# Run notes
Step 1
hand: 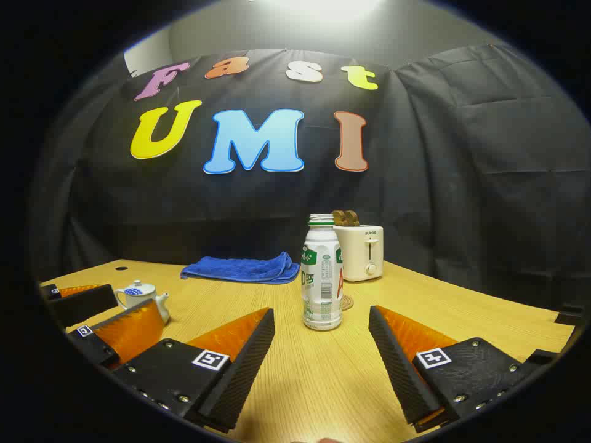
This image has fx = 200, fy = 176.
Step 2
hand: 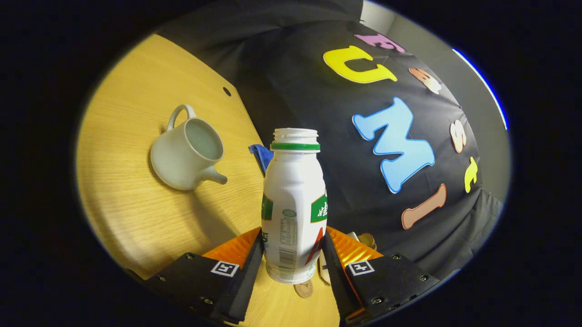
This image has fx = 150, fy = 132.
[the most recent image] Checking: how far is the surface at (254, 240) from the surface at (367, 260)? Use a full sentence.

The 3D distance between the surface at (254, 240) and the surface at (367, 260) comes to 9.4 cm.

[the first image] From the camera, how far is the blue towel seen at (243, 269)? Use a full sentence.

Seen from the camera, the blue towel seen at (243, 269) lies at a depth of 52.4 cm.

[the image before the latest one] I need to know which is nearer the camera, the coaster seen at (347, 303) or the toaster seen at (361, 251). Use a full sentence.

Of the coaster seen at (347, 303) and the toaster seen at (361, 251), the one in front from the camera's view is the coaster.

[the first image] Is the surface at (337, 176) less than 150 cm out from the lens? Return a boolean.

True

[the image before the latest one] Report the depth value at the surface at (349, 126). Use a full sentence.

Relative to the camera, the surface at (349, 126) sits at a depth of 71.2 cm.

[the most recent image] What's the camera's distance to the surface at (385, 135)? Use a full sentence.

Along the camera's viewing axis, the surface at (385, 135) is 44.1 cm out.

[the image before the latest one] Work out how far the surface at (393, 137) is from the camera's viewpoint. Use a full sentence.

The distance between the lens and the surface at (393, 137) is 73.4 cm.

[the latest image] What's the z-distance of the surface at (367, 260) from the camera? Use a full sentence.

The camera is separated from the surface at (367, 260) by 7.1 cm.

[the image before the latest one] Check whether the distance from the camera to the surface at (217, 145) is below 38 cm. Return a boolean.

False

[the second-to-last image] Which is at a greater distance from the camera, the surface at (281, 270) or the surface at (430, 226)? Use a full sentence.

Ranking the surface at (281, 270) and the surface at (430, 226) by depth, the farther comes out as the surface at (430, 226).

